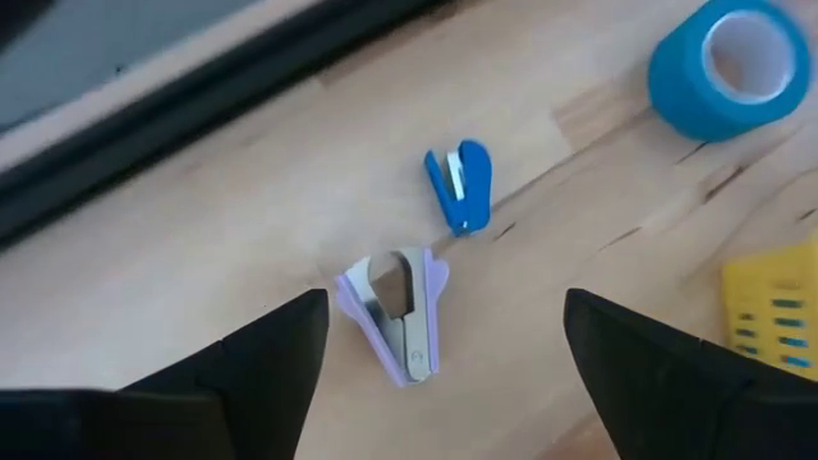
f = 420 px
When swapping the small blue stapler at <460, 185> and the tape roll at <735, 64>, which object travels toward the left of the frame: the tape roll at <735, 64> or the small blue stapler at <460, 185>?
the tape roll

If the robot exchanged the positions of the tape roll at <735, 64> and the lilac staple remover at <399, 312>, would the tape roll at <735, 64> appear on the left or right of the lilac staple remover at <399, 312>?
left

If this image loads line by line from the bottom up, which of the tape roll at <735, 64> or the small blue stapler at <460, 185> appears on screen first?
the small blue stapler

